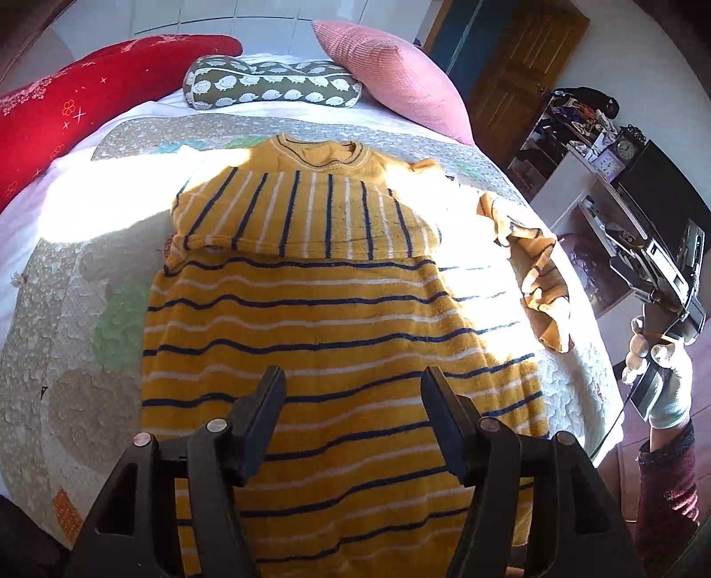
Q: Can you tell me whether point (247, 320) or point (184, 375) is closer to the camera?
A: point (184, 375)
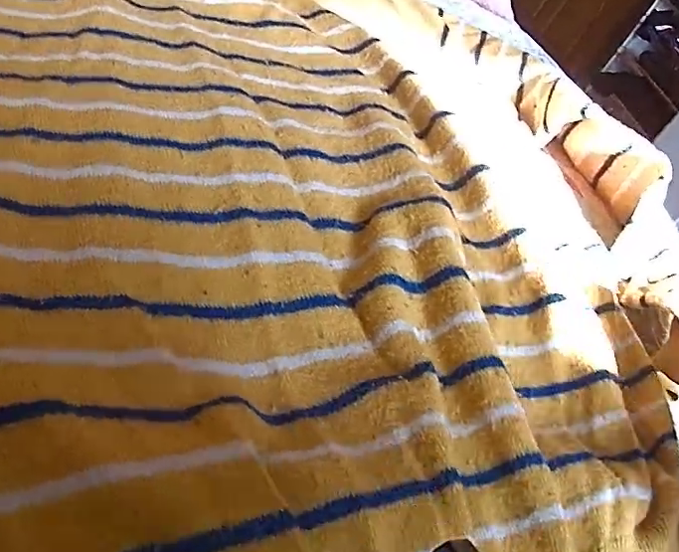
Q: Can you tell me whether point (343, 508) or the yellow sweater at (178, 295) is closer to the camera?
A: point (343, 508)
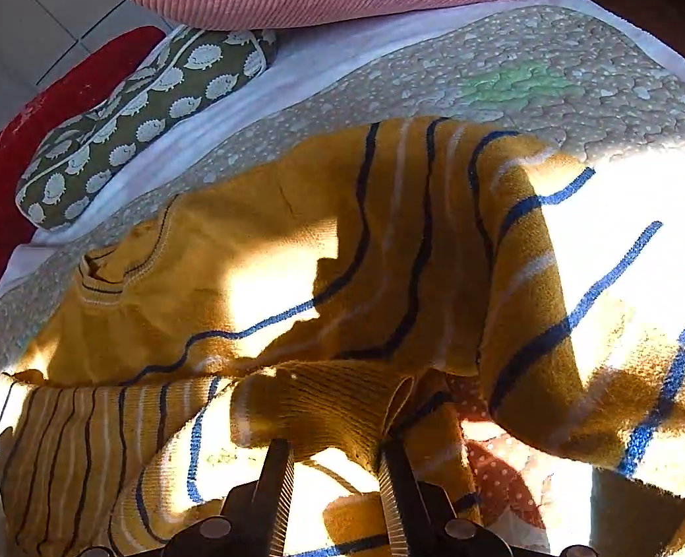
Q: Can you tell me whether the sweater at (407, 260) or point (192, 175) is closer to the camera?
A: sweater at (407, 260)
